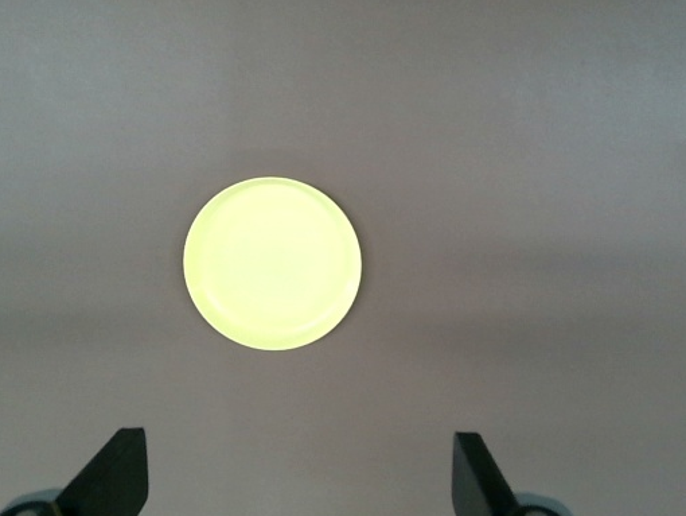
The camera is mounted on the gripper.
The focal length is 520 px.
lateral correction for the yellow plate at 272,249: left
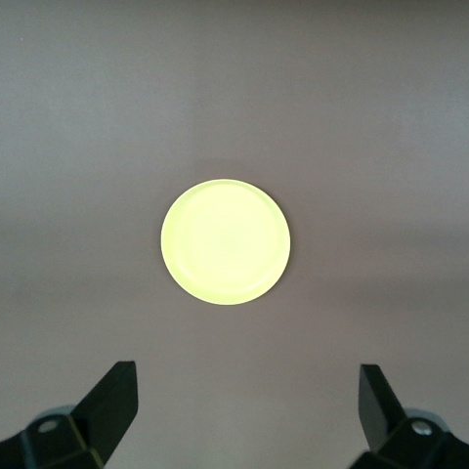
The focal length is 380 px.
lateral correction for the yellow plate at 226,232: left
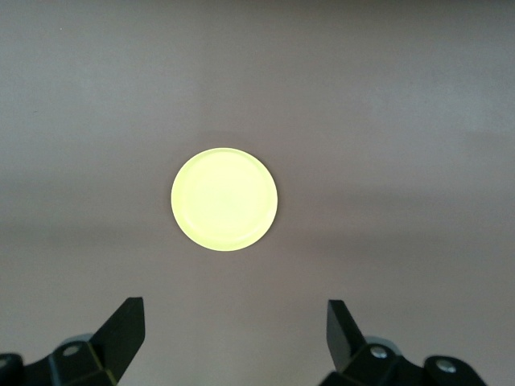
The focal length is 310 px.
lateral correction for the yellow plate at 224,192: left
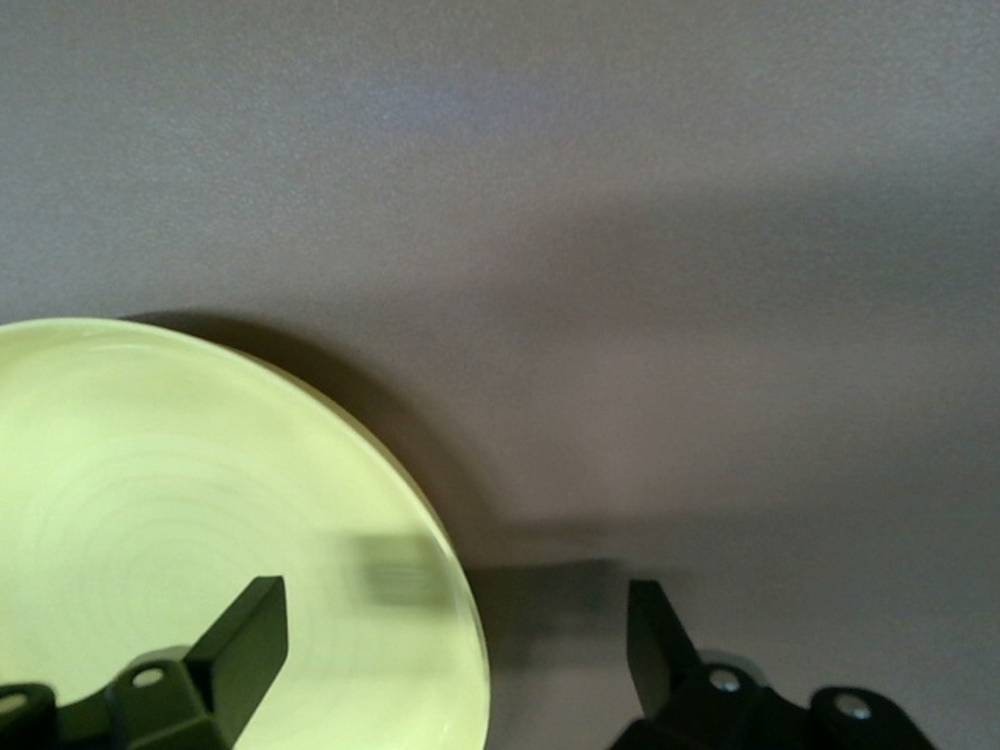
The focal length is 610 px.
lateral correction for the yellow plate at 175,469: left
